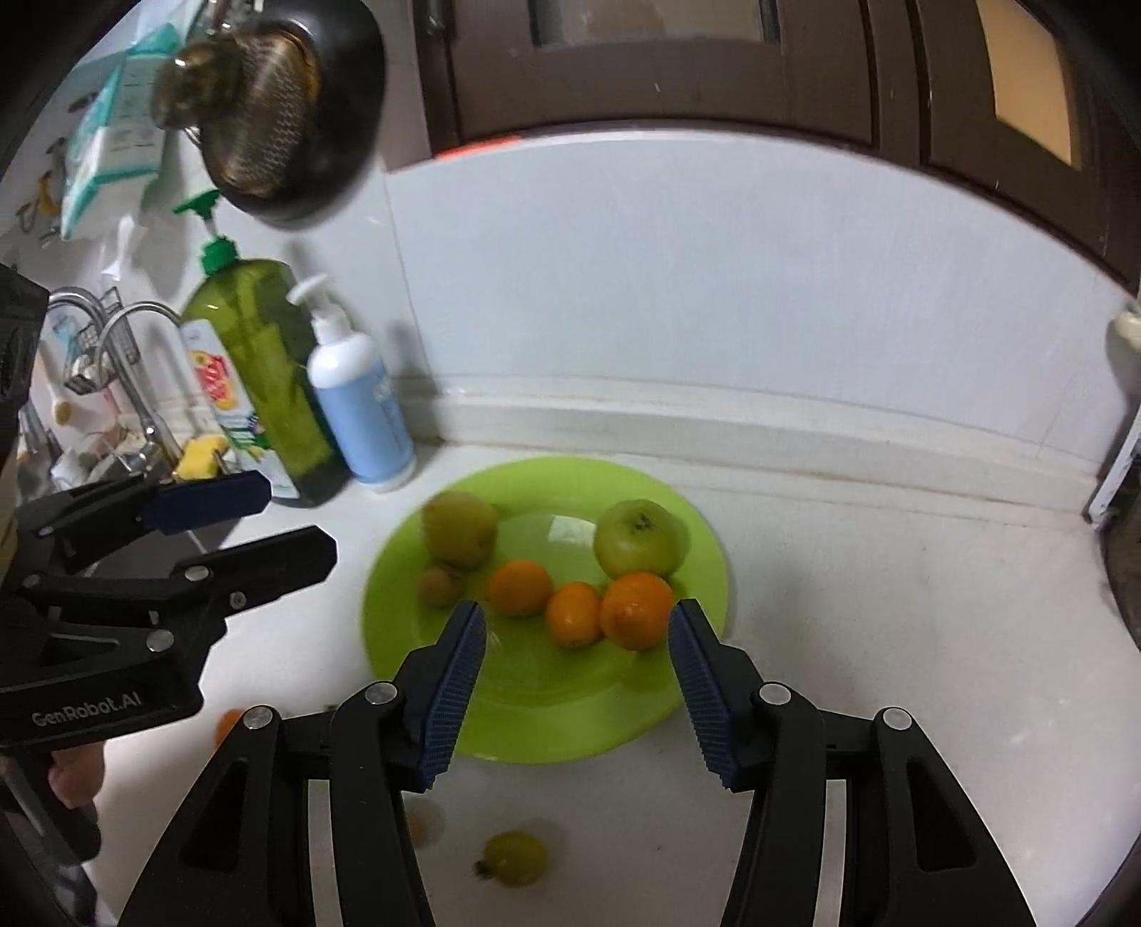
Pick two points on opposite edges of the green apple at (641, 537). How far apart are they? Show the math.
Physical span ≈ 4.8 cm
Edges: (594, 539), (681, 537)
Apparent span = √((681 - 594)² + (539 - 537)²) = 87 px
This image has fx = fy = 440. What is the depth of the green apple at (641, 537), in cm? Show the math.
Depth = focal length × physical span / apparent span = 440 × 4.8 / 87 = 24.3 cm
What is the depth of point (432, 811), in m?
0.17
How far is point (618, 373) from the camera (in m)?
0.33
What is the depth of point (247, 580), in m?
0.09
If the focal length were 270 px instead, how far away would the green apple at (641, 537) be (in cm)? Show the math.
Depth = focal length × physical span / apparent span = 270 × 4.8 / 87 = 14.9 cm
